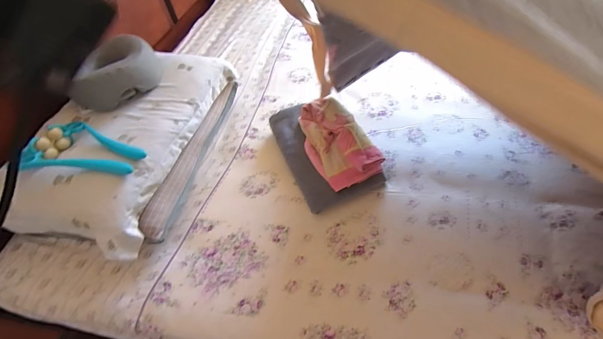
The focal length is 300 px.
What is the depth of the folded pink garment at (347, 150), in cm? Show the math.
Endpoints: (304, 104), (364, 181)
Physical span ~ 31.9 cm
Span in the image = sqrt((364 - 304)**2 + (181 - 104)**2) = 98 px
Depth = focal length * physical span / span in the image = 300 * 31.9 / 98 = 97.7 cm
